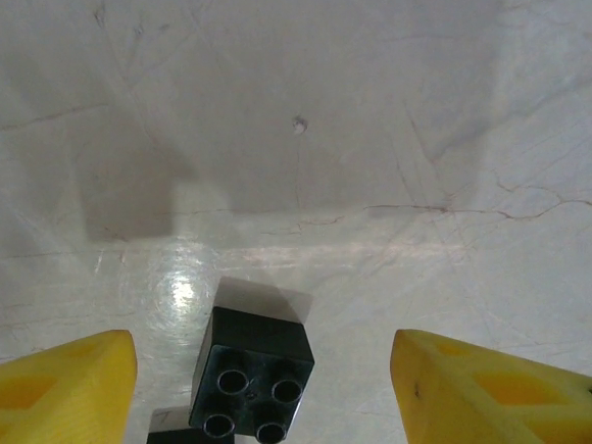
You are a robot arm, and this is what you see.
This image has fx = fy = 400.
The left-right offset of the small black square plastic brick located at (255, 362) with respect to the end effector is 2 mm to the left.
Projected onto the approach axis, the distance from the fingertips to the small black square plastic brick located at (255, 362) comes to 16 mm.
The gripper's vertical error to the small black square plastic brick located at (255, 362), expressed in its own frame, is 21 mm down.
